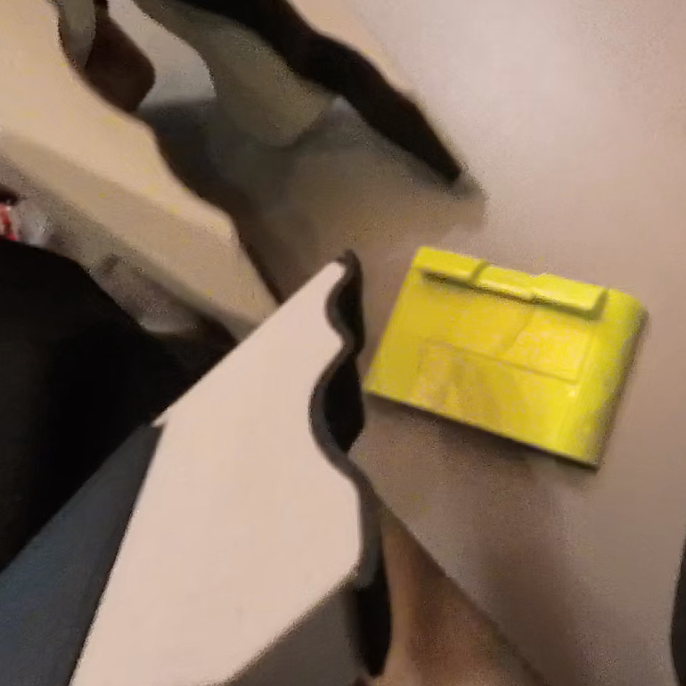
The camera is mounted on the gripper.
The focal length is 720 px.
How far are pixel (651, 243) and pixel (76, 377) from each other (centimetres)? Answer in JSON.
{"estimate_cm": 15}
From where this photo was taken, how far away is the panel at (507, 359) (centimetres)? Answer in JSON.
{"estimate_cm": 17}
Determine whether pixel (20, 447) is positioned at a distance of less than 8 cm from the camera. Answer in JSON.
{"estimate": false}
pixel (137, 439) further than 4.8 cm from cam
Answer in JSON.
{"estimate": true}
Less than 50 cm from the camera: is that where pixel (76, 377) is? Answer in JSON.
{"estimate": true}
